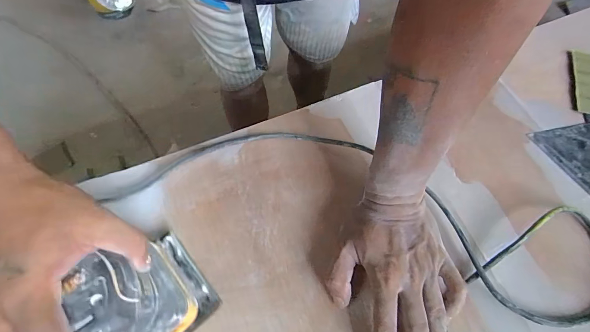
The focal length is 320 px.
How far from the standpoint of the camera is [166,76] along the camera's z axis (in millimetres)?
1282

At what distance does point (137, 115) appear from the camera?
124.4cm

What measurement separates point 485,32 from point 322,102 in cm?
27.3

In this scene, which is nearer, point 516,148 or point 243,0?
point 516,148

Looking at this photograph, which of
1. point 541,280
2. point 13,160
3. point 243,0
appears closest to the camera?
point 13,160

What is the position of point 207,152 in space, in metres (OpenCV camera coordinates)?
(-0.111, -0.018, 0.425)

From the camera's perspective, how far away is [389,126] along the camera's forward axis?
0.273 metres

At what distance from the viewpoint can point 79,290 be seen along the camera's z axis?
0.763 feet

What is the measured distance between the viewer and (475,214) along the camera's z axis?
360 mm

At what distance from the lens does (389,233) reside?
313 millimetres

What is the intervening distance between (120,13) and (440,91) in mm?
1572

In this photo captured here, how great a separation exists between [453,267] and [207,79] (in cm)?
115.3

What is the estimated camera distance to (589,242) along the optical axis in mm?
328

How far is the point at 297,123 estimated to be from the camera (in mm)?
433

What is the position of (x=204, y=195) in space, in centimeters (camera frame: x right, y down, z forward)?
(-10.8, 3.6, 40.1)

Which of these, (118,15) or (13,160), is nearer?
(13,160)

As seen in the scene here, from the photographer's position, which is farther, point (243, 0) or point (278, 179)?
point (243, 0)

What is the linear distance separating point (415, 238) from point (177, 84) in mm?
1176

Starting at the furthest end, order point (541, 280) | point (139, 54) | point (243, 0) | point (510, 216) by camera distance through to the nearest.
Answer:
point (139, 54)
point (243, 0)
point (510, 216)
point (541, 280)

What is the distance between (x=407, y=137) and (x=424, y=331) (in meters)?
0.177

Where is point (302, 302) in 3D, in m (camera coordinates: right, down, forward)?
(0.009, 0.141, 0.334)

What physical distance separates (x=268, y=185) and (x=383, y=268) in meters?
0.169

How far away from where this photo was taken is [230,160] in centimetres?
41.7
